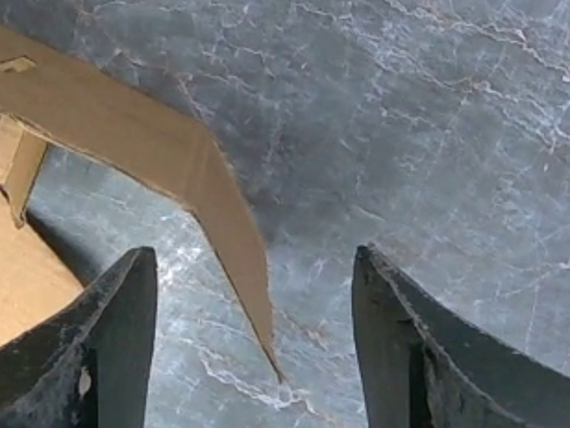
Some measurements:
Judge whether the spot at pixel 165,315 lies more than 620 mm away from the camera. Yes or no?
No.
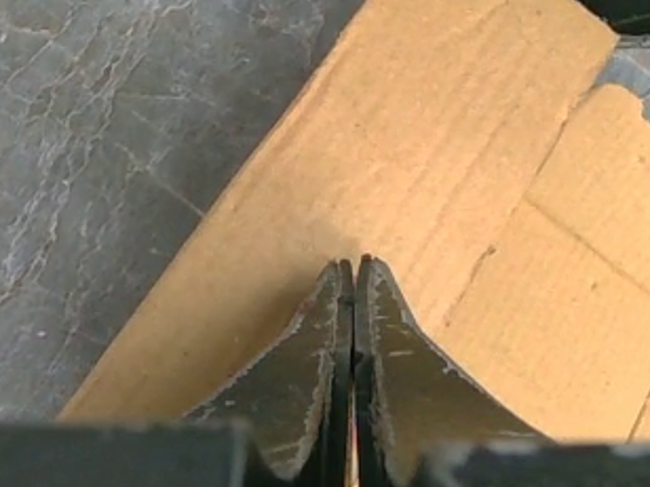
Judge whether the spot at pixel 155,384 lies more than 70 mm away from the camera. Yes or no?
Yes.
